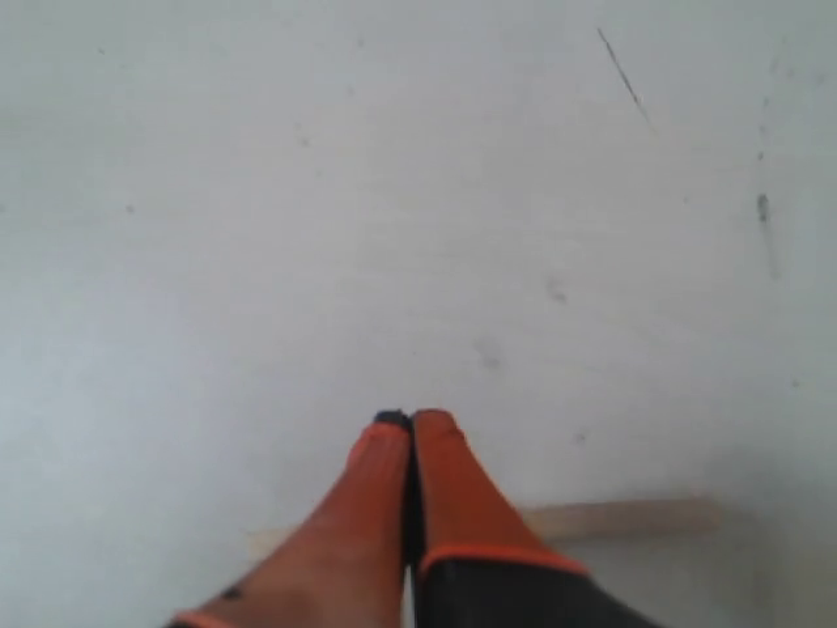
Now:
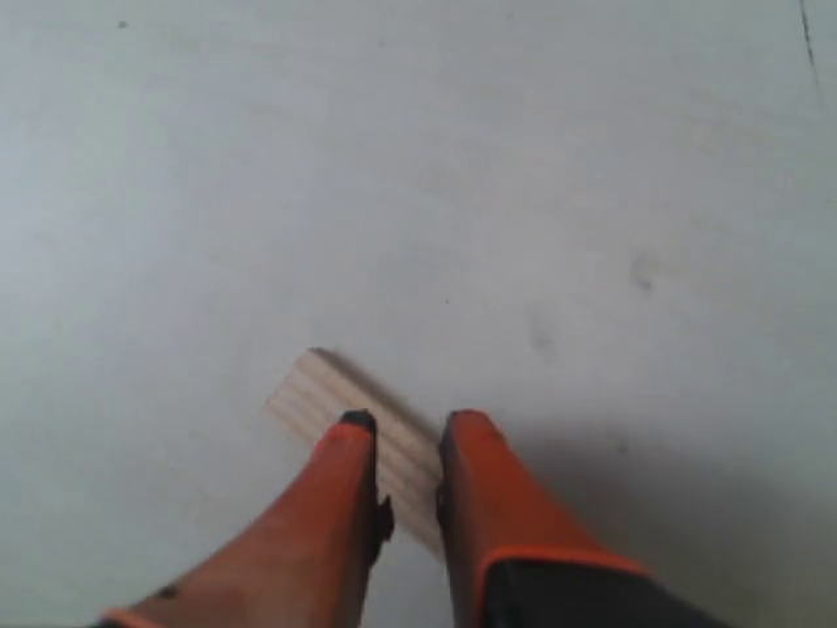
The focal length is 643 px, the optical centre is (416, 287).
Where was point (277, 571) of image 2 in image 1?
on the gripper
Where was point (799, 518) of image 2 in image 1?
[745, 456]
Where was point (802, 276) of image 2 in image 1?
[684, 261]
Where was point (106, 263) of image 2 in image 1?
[141, 379]
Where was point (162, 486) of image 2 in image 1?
[202, 554]
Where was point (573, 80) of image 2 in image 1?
[472, 165]
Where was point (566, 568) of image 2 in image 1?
on the gripper
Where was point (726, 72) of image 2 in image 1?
[583, 133]
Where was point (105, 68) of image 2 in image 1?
[129, 238]
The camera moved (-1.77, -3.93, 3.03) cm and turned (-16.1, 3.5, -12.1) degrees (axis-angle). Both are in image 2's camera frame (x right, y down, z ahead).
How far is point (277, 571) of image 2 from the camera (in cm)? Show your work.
In image 1: it moves with the camera, so can't triangulate
Depth by eye ≈ 6.8 cm
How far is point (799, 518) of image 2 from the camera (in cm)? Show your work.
In image 1: (745, 456)
Lens distortion: small
Corrected for the turn = (745, 456) rotated by (16.1, -3.5, 12.1) degrees = (663, 327)
Disparity in y = 327 - 518 = -191 px
Pixels from centre = 327 - 287 = 40 px
Depth = (focal length · move down - pixels from centre · move ahead) / disparity = (643 · (-3.93) - 40 · 3.03) / (-191) = (-2526.99 - 121.2) / (-191) = -2648.19 / (-191) = 13.9 cm
